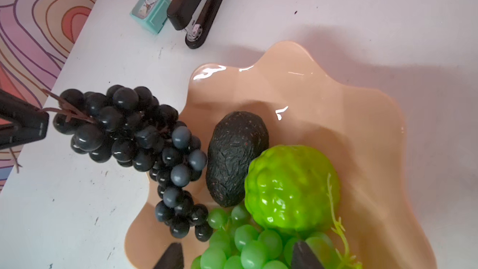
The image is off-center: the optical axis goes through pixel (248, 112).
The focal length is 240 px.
Estimate the bumpy lime-green ball's position minus the fingertip point, component-wise along the camera axes x right, y up, z backward, in centimeters.

3.8, 1.2, -7.5

where's the small teal clock relative to the fingertips? xyz in centimeters, axes x right, y up, z backward

-15.2, 21.6, -32.2

What are the components, in centimeters, of the vector that starts at the fingertips and ends at the dark avocado? Use camera axes x right, y up, z backward.

0.3, 3.5, -12.1

Find the displacement vector from the gripper fingertips to the black stapler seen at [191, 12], in centimeters, with components along the camera axes, x right, y up, z backward.

-6.4, 18.6, -24.6

